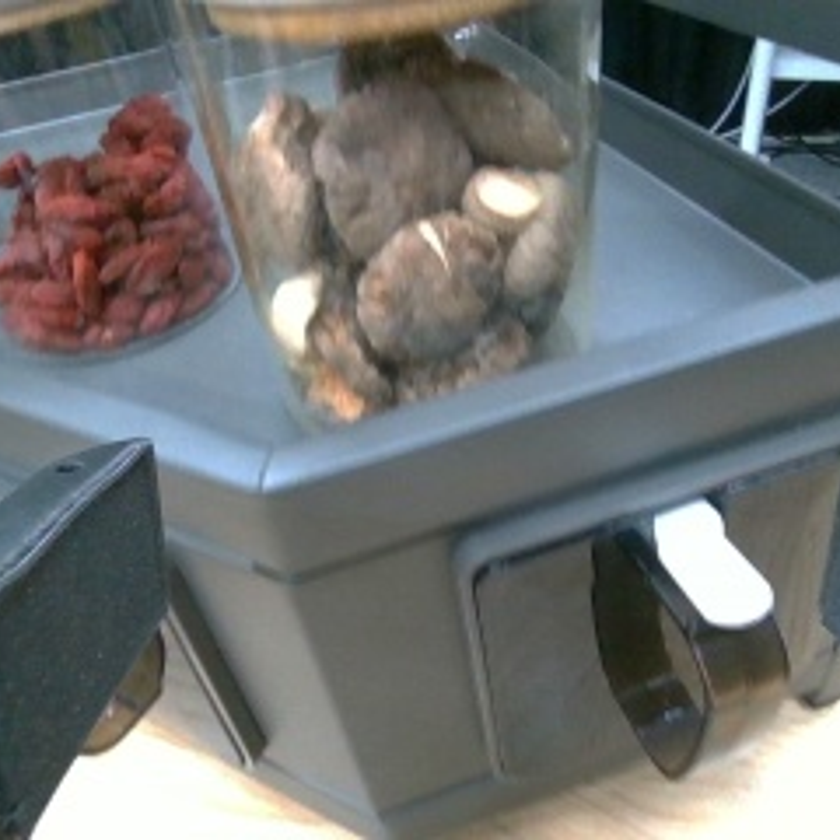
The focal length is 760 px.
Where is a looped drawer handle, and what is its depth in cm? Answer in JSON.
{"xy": [701, 694], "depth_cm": 13.3}
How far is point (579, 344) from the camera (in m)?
0.143
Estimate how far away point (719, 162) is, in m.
0.186
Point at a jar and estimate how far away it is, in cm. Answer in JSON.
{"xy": [397, 113], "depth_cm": 10.9}
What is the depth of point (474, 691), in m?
0.158
